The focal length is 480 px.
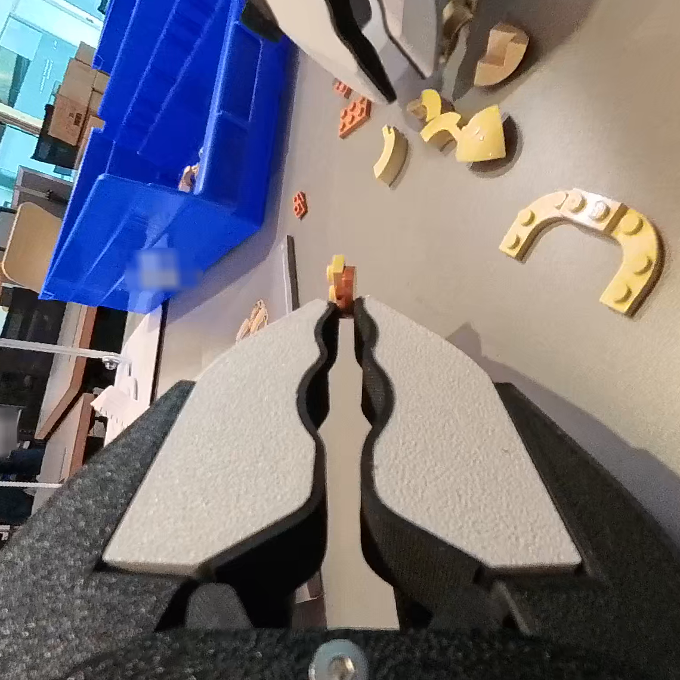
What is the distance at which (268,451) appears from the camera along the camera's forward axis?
79 mm

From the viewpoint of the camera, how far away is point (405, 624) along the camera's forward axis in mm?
153

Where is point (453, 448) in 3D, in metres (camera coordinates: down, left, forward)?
(0.018, -0.019, 0.080)

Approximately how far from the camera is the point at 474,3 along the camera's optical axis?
19.9 cm

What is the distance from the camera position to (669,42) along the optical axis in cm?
12.8

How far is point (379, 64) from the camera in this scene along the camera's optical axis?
19.9 cm

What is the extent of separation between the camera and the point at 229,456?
78mm

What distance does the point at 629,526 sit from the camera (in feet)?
0.220

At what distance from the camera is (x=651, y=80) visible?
130 mm

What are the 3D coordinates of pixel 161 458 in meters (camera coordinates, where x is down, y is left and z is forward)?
(0.019, 0.029, 0.078)

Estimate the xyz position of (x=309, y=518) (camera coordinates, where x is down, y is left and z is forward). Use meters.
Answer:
(0.026, 0.004, 0.069)

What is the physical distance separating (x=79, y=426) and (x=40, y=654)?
5.627 ft

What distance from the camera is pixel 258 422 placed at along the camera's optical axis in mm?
85
